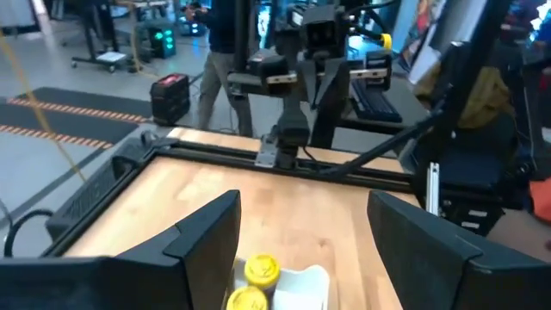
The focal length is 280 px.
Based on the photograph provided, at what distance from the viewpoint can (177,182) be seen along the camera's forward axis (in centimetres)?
69.4

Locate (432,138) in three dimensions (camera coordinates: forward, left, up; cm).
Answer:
(67.6, -37.7, 4.8)

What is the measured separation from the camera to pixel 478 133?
64.76 inches

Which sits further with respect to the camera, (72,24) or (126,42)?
(72,24)

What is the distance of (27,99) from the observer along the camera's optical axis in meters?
2.977

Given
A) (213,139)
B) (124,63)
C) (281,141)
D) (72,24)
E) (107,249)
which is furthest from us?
(72,24)

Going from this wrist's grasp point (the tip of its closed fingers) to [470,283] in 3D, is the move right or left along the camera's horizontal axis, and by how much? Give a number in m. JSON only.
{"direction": "right", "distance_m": 0.030}

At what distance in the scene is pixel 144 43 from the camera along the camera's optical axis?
4.456 m

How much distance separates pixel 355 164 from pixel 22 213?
1.985m

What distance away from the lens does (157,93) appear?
265.2cm

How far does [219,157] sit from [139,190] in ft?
0.740

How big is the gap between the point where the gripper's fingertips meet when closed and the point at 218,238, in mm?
41

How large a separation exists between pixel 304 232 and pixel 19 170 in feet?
7.770

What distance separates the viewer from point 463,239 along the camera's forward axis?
6.6 cm

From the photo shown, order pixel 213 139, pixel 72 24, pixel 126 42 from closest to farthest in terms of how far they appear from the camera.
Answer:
pixel 213 139 < pixel 126 42 < pixel 72 24

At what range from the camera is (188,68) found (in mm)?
4356

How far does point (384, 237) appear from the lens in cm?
9.3

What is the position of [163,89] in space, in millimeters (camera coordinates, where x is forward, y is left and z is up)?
(2662, 1099, 652)

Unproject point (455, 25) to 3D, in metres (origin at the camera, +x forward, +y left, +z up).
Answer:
(4.238, -2.734, 2.036)

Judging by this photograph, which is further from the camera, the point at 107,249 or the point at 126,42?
the point at 126,42

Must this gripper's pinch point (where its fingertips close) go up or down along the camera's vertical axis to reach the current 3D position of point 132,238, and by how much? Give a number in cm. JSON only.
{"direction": "down", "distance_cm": 13.6}

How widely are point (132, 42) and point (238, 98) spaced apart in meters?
4.022

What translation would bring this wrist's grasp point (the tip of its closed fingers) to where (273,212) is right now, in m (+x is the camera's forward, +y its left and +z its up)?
(0.530, 0.020, -0.105)

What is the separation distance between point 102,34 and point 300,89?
4.941 meters

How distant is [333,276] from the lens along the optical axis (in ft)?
1.673

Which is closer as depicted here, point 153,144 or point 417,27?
point 153,144

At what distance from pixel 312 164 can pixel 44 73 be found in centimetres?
447.3
